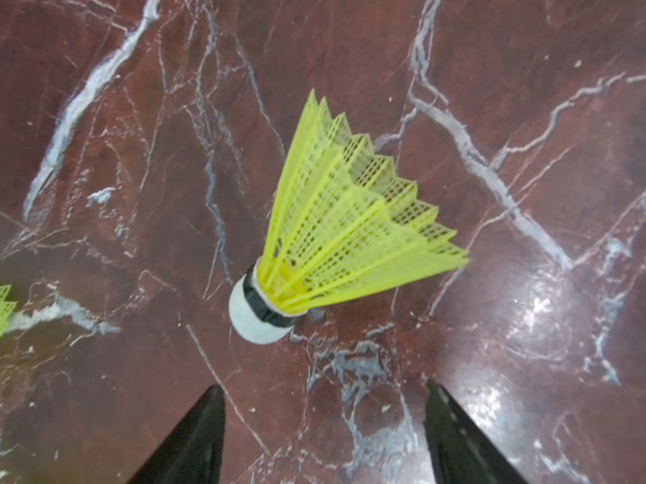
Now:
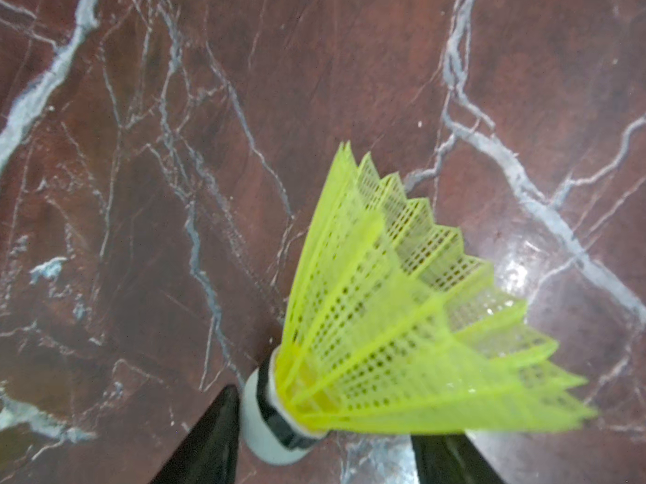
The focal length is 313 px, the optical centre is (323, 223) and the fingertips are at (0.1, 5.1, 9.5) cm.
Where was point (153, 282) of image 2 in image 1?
[177, 211]
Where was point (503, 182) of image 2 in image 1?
[453, 147]
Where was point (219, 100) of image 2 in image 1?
[240, 75]
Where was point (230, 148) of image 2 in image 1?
[245, 111]
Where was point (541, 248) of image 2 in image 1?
[481, 201]
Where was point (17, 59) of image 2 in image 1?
[98, 40]
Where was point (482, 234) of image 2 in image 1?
[434, 188]
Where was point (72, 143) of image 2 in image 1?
[130, 103]
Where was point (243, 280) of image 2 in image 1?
[245, 213]
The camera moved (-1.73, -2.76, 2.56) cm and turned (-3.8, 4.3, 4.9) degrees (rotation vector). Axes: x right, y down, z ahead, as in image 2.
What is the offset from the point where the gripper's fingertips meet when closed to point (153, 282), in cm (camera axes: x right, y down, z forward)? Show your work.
In image 1: (177, 211)
Lens distortion: small
Without the rotation = (177, 211) rotated by (3.8, -4.3, -4.9) degrees = (145, 203)
Parallax in y = 203 - 282 = -79 px
Pixels from centre = 203 - 223 = -20 px
Depth = (focal length * move down - pixels from centre * move ahead) / parallax = (313 * (-2.76) - (-20) * 2.56) / (-79) = (-863.88 - (-51.2)) / (-79) = -812.68 / (-79) = 10.3 cm
Right of the camera = (x - centre x) * depth / focal length = (153 - 323) * 10.3 / 313 = -5.6 cm
Down from the camera = (y - centre y) * depth / focal length = (282 - 223) * 10.3 / 313 = 1.9 cm
Offset = (right, down, depth) - fingertips = (-5.6, 1.9, 10.3) - (0.1, 5.1, 9.5) = (-5.7, -3.2, 0.8) cm
Would the fingertips close on that exact spot? no
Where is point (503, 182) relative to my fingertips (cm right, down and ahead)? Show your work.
In image 1: (453, 147)
Lens distortion: small
Without the rotation = (453, 147) rotated by (3.8, -4.3, -4.9) degrees = (421, 117)
Parallax in x = 421 - 503 = -82 px
Pixels from centre = 421 - 323 = 98 px
Depth = (focal length * move right - pixels from centre * move ahead) / parallax = (313 * (-1.73) - 98 * 2.56) / (-82) = (-541.49 - 250.88) / (-82) = -792.37 / (-82) = 9.7 cm
Right of the camera = (x - centre x) * depth / focal length = (503 - 323) * 9.7 / 313 = 5.6 cm
Down from the camera = (y - centre y) * depth / focal length = (182 - 223) * 9.7 / 313 = -1.3 cm
Offset = (right, down, depth) - fingertips = (5.6, -1.3, 9.7) - (0.1, 5.1, 9.5) = (5.5, -6.4, 0.2) cm
Would the fingertips close on that exact spot? no
